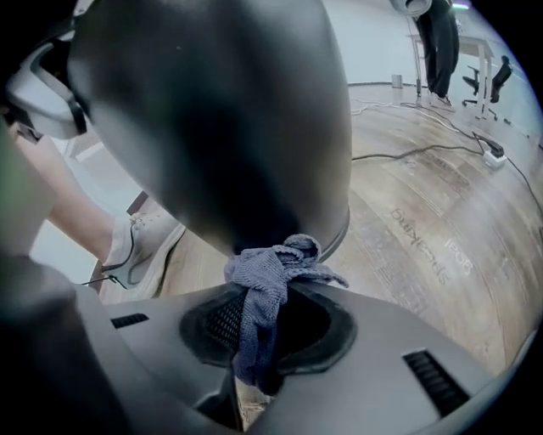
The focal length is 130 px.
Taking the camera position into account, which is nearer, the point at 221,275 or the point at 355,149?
the point at 221,275

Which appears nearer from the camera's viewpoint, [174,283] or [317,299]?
[317,299]

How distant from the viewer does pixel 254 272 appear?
0.08m

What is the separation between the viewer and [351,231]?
15.1cm

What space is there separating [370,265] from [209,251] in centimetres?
25.2

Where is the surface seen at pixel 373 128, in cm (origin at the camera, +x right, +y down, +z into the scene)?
(35.1, -29.2, 31.3)

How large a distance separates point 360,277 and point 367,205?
10.8 centimetres

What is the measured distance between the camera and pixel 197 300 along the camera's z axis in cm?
6.0

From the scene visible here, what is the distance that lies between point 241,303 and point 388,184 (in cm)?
26.7

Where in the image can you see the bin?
(221, 120)

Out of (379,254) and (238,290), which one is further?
(379,254)

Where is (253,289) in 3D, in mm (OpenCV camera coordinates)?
(-11, 50, 78)

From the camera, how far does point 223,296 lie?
0.223 ft

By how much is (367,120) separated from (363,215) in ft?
1.68

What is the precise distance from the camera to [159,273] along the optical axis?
0.21 m

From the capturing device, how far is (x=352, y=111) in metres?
0.48

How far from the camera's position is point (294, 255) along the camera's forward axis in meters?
0.10

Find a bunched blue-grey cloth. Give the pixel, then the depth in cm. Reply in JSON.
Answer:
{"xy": [269, 273], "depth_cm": 8.4}

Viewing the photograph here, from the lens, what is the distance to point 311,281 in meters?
0.09
